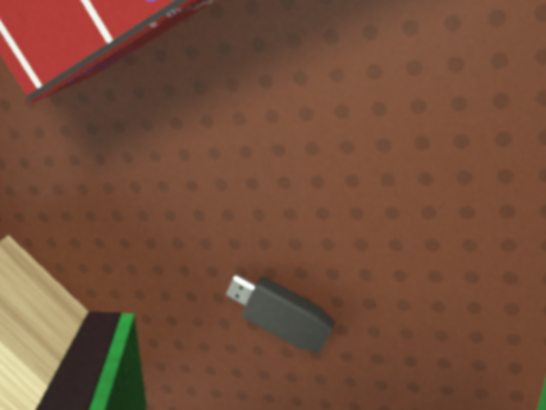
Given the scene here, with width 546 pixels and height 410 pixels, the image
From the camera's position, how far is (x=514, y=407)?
183mm

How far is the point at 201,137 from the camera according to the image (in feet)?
0.585

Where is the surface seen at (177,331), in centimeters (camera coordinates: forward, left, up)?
(21.4, 3.2, -4.2)

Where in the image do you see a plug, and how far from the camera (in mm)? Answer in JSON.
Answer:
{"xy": [282, 312], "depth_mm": 188}

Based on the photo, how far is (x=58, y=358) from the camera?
20.6 centimetres

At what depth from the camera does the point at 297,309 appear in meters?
0.186

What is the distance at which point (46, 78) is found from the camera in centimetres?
15.0

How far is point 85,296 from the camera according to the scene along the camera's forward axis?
222mm

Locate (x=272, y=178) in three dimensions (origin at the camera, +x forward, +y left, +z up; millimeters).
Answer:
(176, 0, 8)

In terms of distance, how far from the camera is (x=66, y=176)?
0.201 m

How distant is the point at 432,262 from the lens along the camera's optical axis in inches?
6.75

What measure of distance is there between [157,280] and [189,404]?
50 mm
